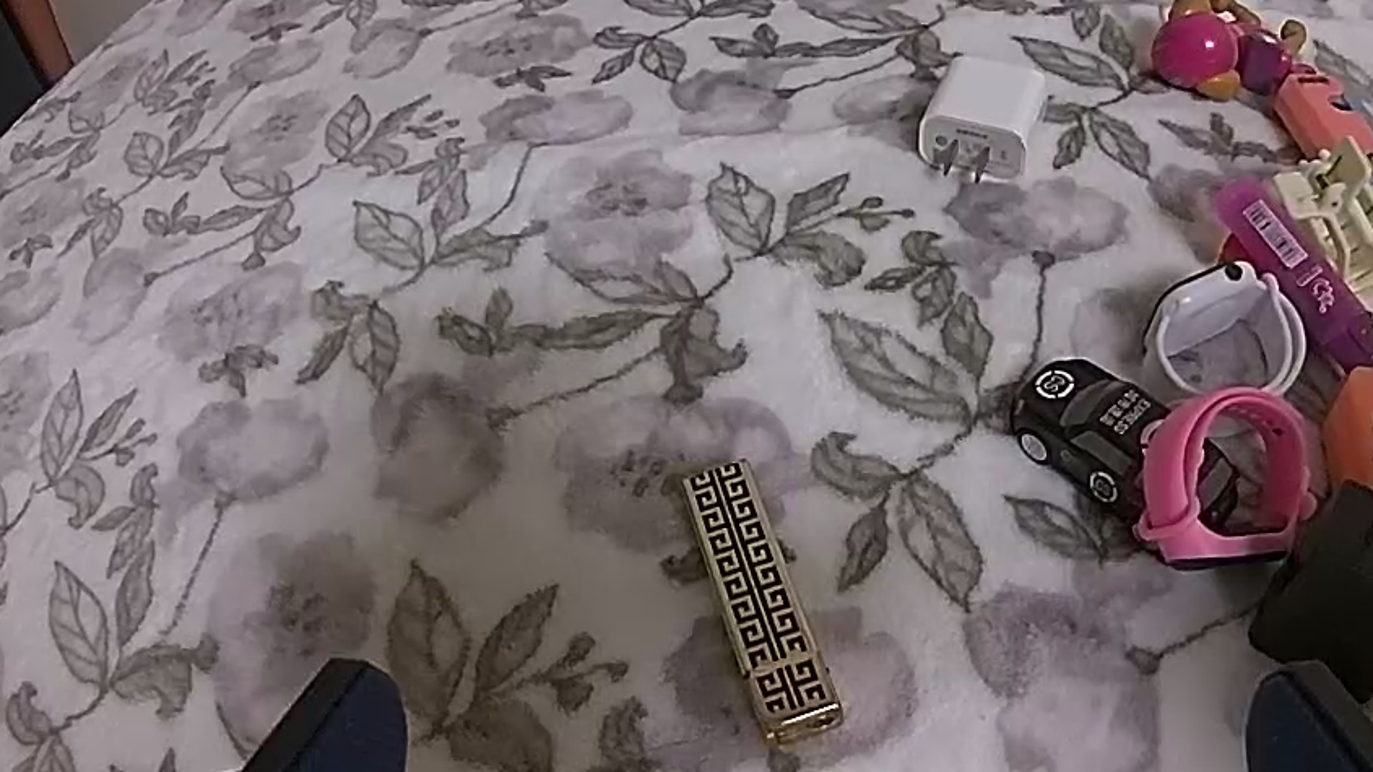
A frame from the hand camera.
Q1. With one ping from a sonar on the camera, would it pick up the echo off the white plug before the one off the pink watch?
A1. no

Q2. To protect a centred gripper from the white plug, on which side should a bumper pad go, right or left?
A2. right

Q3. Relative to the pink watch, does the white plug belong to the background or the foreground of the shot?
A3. the background

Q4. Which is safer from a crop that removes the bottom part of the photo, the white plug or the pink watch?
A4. the white plug

